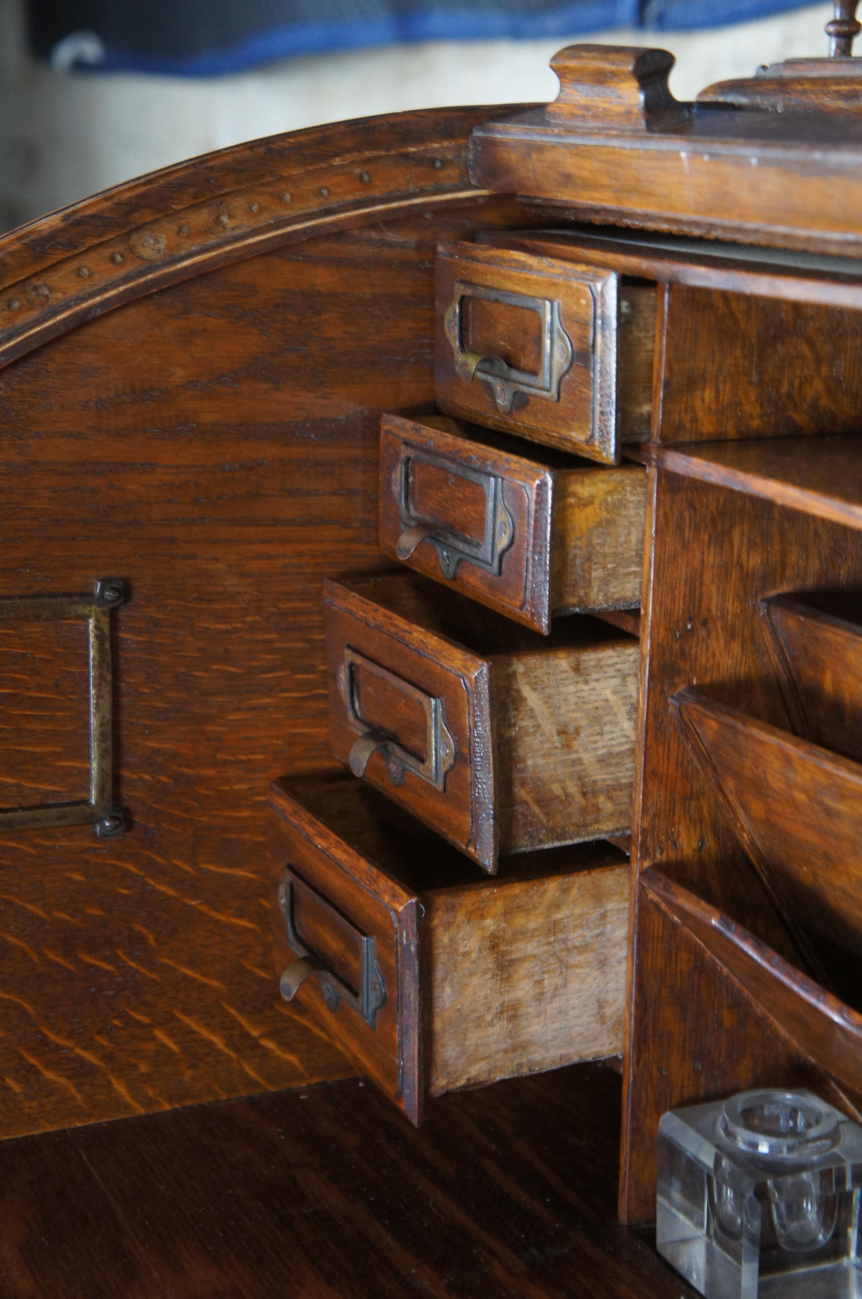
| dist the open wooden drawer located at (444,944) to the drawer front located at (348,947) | 0.050 m |
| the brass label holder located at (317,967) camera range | 0.825 m |
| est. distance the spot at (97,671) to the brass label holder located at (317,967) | 0.136 m |
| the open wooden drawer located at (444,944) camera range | 0.768 m |
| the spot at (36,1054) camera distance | 0.850 m |
